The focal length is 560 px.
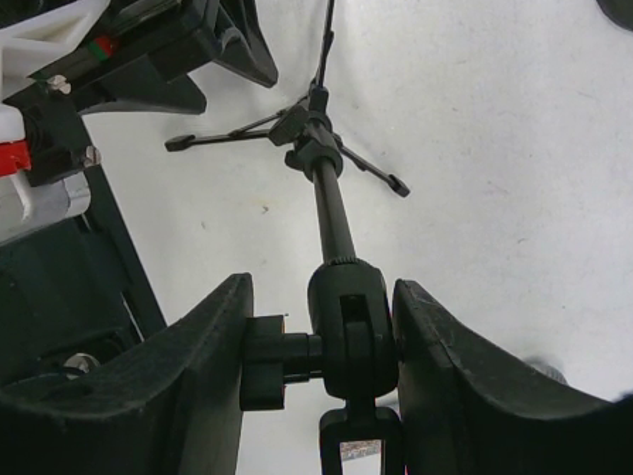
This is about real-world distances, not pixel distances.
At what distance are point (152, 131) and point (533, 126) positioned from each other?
0.296 m

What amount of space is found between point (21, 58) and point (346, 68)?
0.933ft

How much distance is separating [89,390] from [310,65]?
35.6cm

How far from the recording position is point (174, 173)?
423 millimetres

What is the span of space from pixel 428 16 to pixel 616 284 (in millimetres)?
312

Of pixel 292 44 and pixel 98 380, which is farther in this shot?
pixel 292 44

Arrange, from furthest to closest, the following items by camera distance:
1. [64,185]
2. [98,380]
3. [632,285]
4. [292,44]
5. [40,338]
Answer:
[632,285], [40,338], [292,44], [64,185], [98,380]

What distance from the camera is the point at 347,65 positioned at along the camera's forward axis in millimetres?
402

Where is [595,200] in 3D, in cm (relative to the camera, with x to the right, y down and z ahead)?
(24.3, -3.2, 47.5)

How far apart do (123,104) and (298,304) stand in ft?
0.906

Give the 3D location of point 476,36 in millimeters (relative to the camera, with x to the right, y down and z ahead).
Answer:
(119, -149, 404)

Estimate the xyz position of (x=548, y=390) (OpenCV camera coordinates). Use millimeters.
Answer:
(31, 20, 74)

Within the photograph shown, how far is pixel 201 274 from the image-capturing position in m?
0.461

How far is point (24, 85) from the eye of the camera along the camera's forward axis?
149mm

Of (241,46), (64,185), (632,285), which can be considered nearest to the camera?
(64,185)

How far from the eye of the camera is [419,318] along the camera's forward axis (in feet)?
0.360

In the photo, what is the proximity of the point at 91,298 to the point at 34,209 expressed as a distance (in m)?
0.343

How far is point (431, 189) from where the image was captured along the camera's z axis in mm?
452

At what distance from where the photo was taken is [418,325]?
0.106 meters

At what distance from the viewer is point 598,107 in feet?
1.438

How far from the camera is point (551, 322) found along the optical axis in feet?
1.723

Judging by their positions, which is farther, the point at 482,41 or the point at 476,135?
the point at 476,135

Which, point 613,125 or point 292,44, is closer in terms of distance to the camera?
point 292,44
